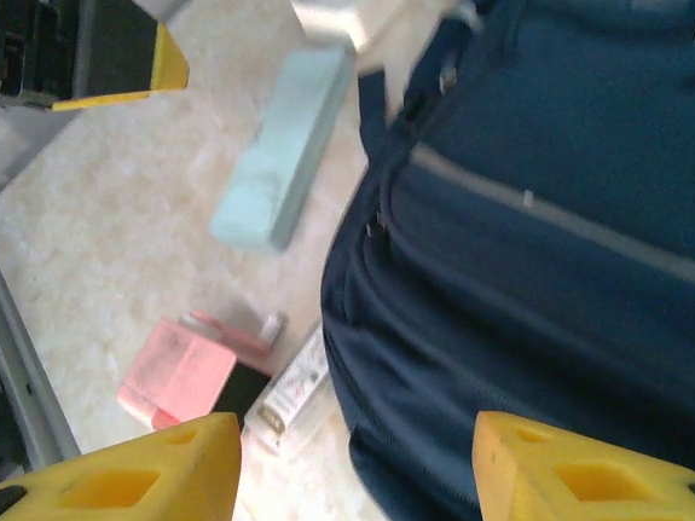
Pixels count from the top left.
Input: I need the actual distance from the point at (32, 417) to the point at (461, 45), not the on-screen one. Write numbers in words.
Output: Eighteen inches.
Input: Tell me the distance between the point at (544, 213) and the point at (10, 242). Write numbers in words.
Output: Twenty-three inches.
Input: If you measured from the camera, would the point at (544, 213) or the point at (235, 362) be closer?
Output: The point at (544, 213).
